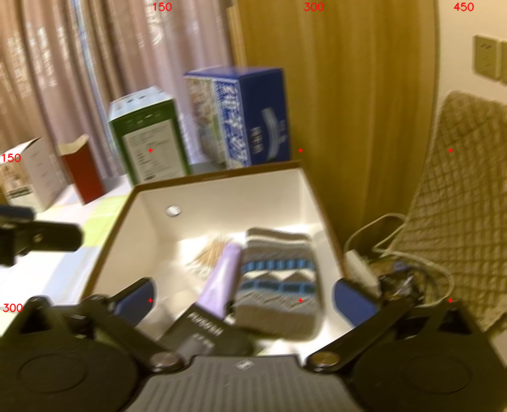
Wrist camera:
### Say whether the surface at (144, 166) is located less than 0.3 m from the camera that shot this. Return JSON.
{"value": false}

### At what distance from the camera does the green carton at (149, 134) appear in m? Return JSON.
{"value_m": 0.463}

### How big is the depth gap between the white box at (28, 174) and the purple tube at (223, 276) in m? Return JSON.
{"value_m": 0.190}

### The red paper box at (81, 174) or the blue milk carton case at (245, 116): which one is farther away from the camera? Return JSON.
{"value": "red paper box"}

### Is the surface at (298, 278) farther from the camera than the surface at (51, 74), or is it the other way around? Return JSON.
{"value": "surface at (51, 74)"}

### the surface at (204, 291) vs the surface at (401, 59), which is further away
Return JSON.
{"value": "surface at (401, 59)"}

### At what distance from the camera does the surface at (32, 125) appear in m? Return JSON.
{"value_m": 1.246}

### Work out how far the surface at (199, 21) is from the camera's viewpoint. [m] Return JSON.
{"value_m": 1.121}

